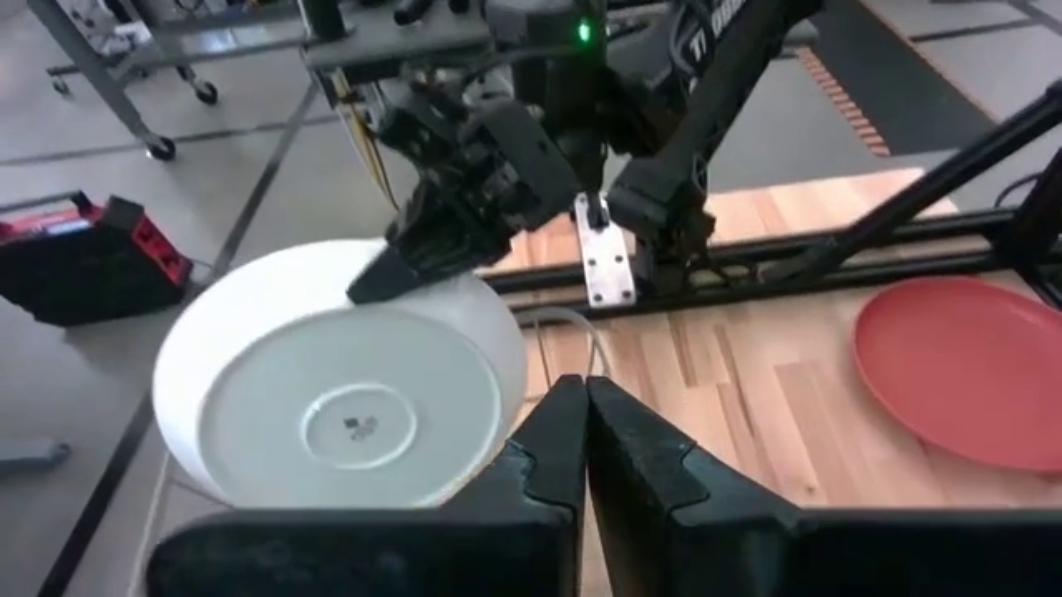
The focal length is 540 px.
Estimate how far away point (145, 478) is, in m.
1.521
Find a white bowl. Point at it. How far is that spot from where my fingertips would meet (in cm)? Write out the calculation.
Where the fingertips would meet: at (585, 397), depth: about 11.0 cm
White bowl: at (337, 405), depth: about 30.5 cm
Forward = object depth - fingertip depth = 30.5 - 11.0 = 19.5 cm
Right of the fingertips: about -12.3 cm
Down from the fingertips: about 3.9 cm
Distance = sqrt(forward^2 + right^2 + down^2) = sqrt(19.5^2 + (-12.3)^2 + 3.9^2) = 23.4 cm
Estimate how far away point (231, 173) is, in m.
2.512
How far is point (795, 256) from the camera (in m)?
0.589
